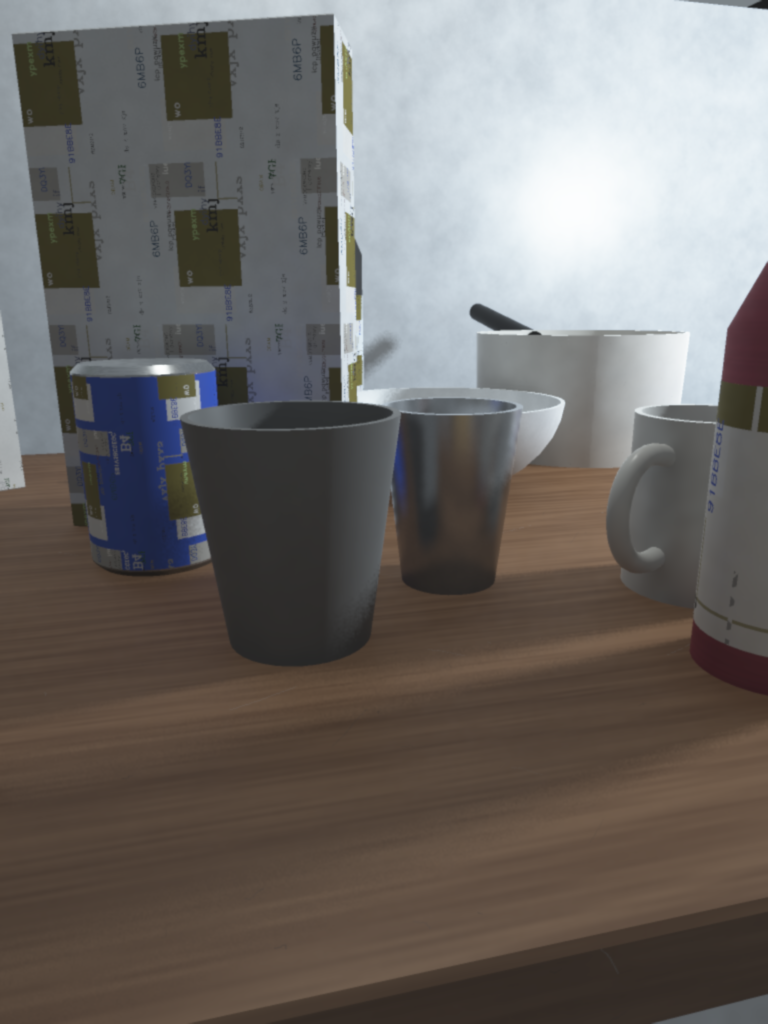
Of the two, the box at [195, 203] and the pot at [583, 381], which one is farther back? The pot.
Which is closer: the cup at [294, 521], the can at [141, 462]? The cup.
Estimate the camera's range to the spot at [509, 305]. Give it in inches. Approximately 41.9 inches.
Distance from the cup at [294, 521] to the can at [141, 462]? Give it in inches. Approximately 5.5 inches.
